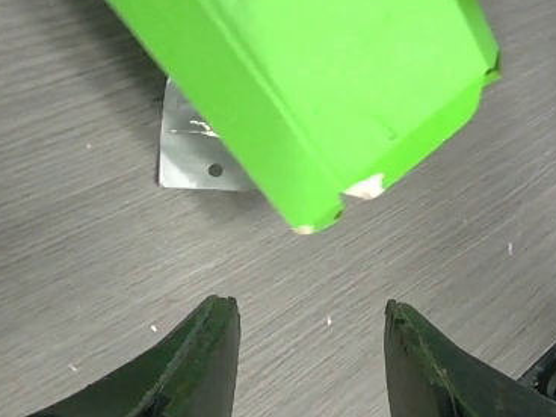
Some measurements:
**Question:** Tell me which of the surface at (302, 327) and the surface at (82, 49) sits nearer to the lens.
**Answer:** the surface at (82, 49)

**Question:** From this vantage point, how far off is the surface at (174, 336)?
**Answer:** 0.115 meters

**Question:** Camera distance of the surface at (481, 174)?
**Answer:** 0.366 meters

